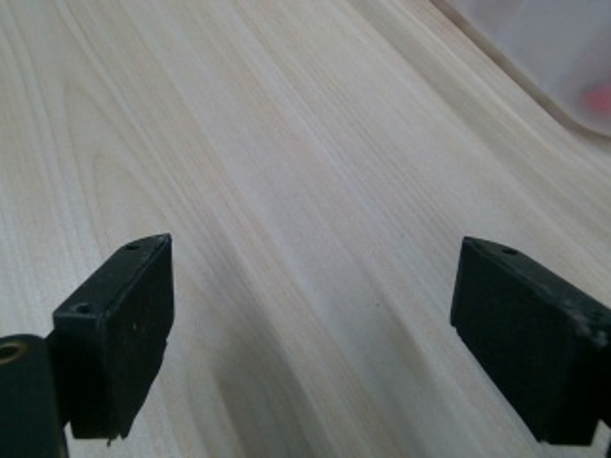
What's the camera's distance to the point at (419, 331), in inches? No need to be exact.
5 inches

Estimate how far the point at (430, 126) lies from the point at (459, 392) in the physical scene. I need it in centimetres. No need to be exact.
9 centimetres

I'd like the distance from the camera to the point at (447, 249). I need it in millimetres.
137 millimetres

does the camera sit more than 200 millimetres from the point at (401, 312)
No

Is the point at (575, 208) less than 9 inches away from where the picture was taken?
Yes

